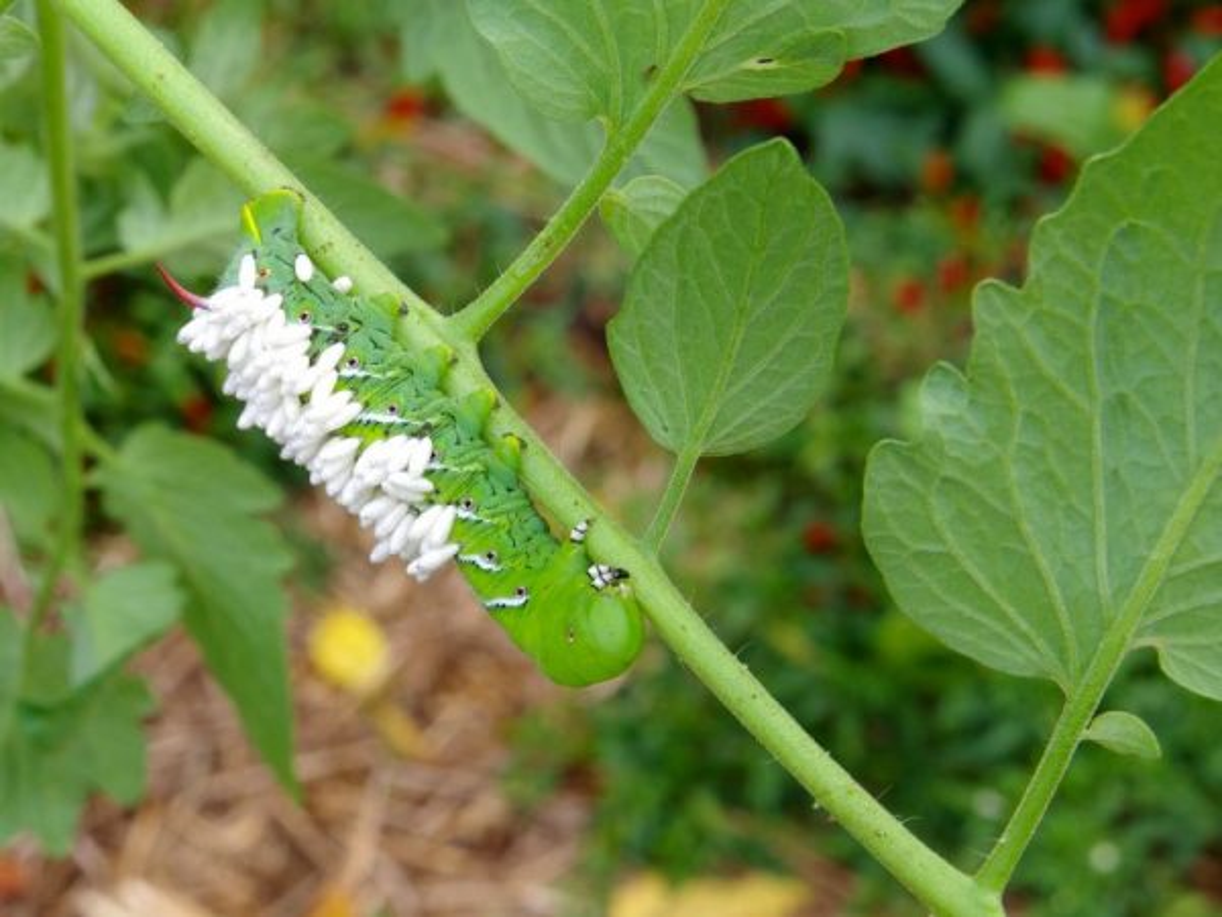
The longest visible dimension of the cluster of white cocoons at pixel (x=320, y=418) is 3.7 centimetres.
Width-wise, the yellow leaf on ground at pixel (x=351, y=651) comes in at 2.0 centimetres.
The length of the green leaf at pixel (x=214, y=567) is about 4.9 centimetres.
